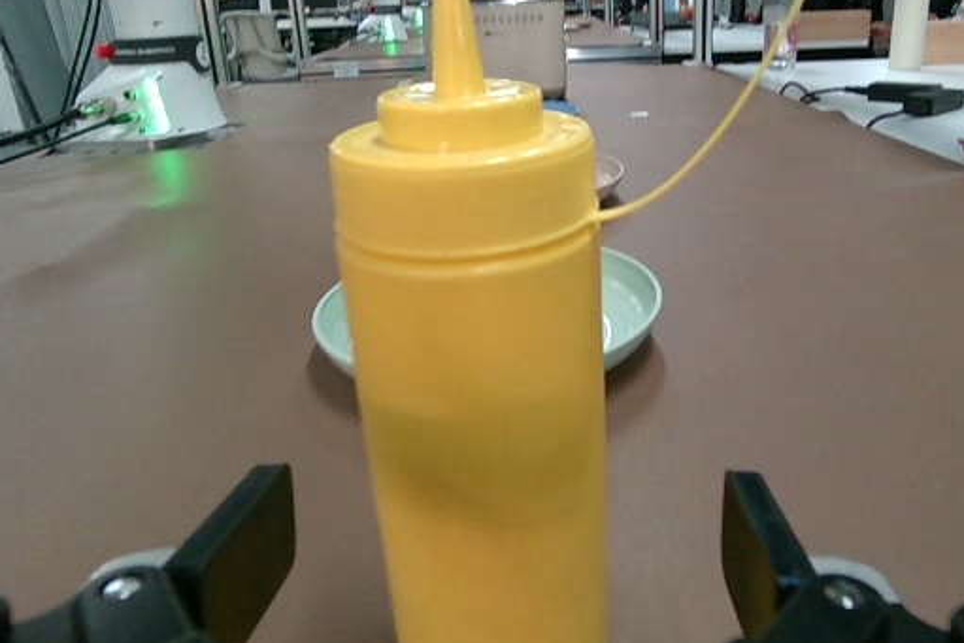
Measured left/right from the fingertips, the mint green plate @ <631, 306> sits five centimetres to the right.
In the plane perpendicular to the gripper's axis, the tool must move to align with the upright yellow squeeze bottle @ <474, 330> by one centimetre to the left and four centimetres up.
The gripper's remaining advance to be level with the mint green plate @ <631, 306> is twenty-seven centimetres.
